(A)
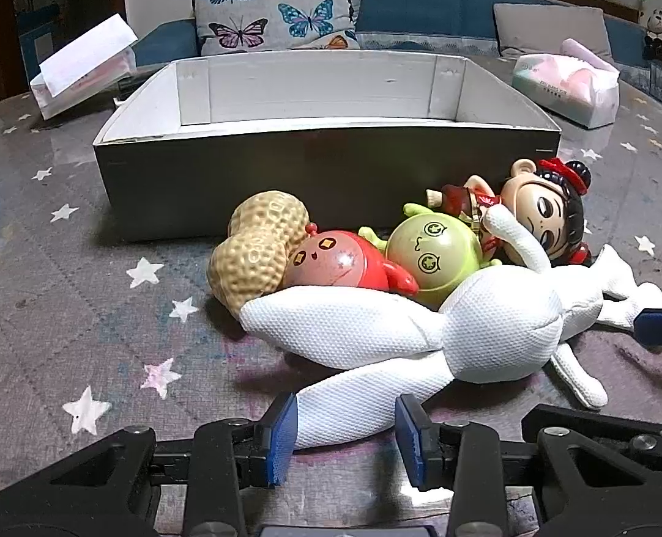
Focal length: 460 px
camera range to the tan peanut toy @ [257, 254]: 0.207 m
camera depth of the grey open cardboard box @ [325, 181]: 0.259 m
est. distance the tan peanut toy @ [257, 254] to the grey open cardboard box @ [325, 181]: 0.075 m
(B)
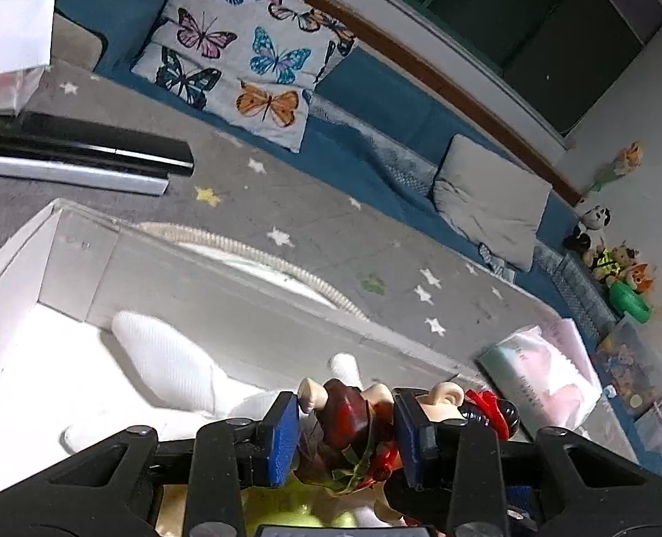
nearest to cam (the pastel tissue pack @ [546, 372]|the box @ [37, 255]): the box
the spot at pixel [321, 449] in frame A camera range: 0.174 m
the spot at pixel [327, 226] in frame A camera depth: 0.282 m
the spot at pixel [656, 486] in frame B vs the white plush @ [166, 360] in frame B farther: the white plush @ [166, 360] in frame B
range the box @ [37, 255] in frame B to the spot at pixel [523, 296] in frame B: 0.704 m
